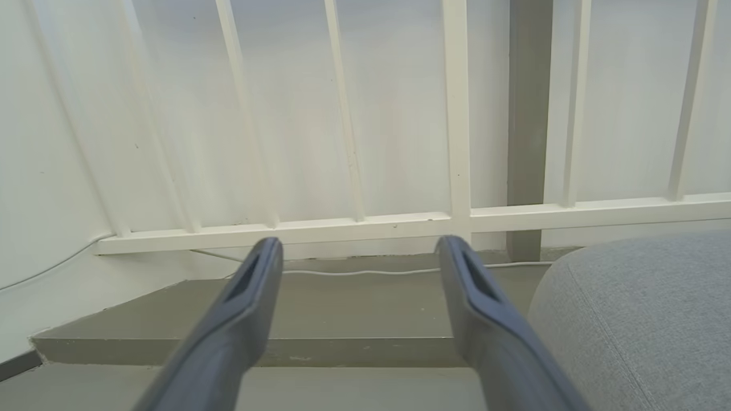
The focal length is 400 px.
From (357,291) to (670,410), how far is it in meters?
0.677

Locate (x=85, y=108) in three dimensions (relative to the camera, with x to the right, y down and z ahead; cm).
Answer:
(-62.3, -21.6, 83.5)

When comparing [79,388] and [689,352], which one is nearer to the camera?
[689,352]

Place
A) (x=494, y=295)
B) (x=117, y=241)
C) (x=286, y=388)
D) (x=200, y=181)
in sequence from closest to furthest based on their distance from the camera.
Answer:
(x=494, y=295)
(x=286, y=388)
(x=117, y=241)
(x=200, y=181)

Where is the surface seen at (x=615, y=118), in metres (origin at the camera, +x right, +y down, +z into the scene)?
(0.567, -0.197, 0.910)

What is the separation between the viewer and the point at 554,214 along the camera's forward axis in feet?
2.502

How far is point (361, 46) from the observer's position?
0.930 m

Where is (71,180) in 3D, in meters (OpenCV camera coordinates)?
(-0.671, -0.058, 0.851)

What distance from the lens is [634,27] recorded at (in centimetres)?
83.7

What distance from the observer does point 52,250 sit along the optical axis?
0.858 meters

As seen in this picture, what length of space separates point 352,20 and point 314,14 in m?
0.090

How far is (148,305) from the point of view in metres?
0.960

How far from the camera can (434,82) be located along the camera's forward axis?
944 millimetres

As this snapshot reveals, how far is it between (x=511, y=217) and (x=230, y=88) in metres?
0.738

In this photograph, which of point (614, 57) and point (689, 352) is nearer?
point (689, 352)

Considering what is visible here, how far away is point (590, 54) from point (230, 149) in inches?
34.95

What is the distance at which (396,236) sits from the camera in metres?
0.813

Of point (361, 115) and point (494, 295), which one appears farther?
point (361, 115)

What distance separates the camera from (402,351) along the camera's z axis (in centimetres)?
75.3

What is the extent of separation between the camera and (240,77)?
733mm

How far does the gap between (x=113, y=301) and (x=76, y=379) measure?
0.201 meters

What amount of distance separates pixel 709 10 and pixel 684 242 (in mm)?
440

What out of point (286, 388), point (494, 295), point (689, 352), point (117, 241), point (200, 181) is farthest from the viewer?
point (200, 181)
